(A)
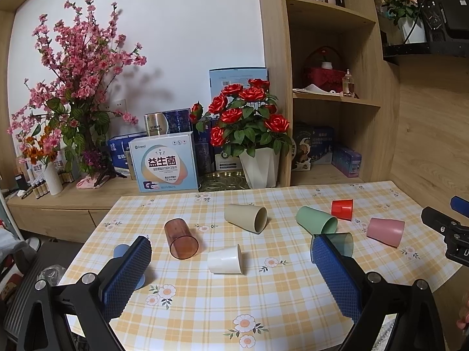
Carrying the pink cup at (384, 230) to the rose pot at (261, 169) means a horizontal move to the left in the frame.
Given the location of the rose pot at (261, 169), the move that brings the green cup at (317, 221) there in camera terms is 0.100 m to the left, 0.142 m up and 0.280 m forward.
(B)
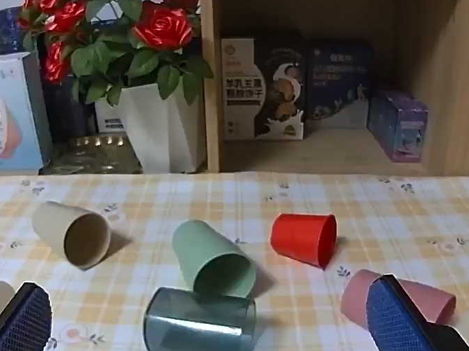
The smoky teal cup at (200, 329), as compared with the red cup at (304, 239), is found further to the left in the image.
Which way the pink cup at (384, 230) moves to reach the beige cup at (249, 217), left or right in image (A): left.
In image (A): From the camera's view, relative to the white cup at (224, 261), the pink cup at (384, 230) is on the right.
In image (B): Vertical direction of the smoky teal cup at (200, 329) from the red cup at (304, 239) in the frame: down
